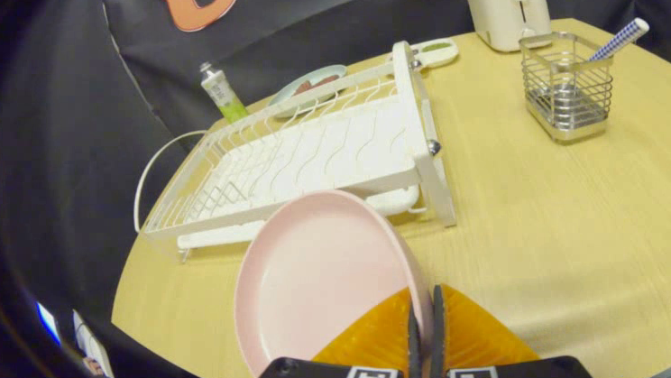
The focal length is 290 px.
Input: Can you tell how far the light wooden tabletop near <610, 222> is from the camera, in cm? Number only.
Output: 14.5
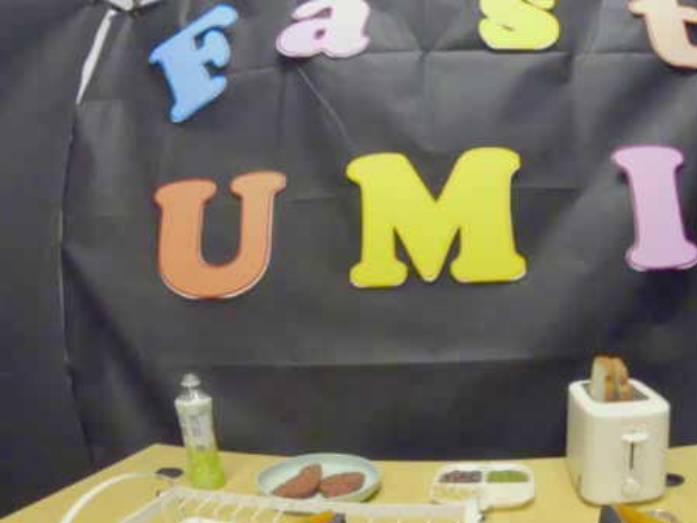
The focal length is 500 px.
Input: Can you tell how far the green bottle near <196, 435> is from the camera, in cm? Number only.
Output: 73.6
